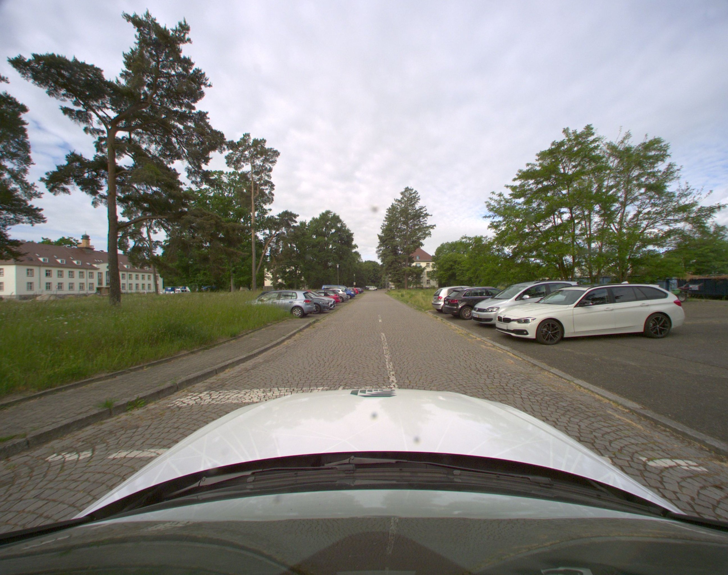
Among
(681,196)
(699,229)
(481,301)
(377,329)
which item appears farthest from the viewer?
(681,196)

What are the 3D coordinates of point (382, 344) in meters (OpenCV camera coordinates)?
(0.37, 1.54, 7.30)

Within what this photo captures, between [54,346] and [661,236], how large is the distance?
24628 mm

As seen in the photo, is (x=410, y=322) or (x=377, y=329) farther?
(x=410, y=322)

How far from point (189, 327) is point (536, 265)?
17.1 meters

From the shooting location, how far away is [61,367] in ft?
14.6

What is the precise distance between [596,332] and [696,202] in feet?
56.1

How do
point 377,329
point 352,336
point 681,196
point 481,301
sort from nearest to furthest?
1. point 352,336
2. point 377,329
3. point 481,301
4. point 681,196

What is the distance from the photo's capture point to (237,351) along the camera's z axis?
22.3 feet

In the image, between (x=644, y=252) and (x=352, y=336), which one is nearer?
(x=352, y=336)

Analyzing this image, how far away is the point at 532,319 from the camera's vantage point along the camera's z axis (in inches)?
276

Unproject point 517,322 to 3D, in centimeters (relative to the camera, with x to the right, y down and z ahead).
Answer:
(399, 97, 732)

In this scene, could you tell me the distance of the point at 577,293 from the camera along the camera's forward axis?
791 centimetres

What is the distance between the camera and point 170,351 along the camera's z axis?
19.7 ft

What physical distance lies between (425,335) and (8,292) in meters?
118

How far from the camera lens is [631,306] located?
704 centimetres

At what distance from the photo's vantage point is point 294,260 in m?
70.6

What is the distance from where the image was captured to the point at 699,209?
46.6ft

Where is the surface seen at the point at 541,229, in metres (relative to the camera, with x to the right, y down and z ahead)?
(10.96, -3.56, 17.36)

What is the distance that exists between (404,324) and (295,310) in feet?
20.2

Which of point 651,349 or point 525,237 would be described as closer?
point 651,349

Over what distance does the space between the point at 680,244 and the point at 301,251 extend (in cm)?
7184

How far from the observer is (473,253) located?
18761 mm
